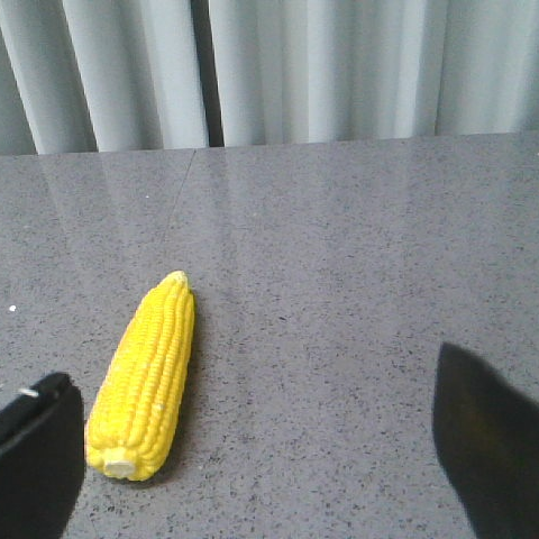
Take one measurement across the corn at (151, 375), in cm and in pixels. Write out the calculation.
True span ≈ 4.8 cm
Edge pixels: (112, 361), (183, 388)
Span in the image = √((183 − 112)² + (388 − 361)²) = 76 px
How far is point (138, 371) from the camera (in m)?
0.336
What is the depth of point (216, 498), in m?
0.314
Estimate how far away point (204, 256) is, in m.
0.526
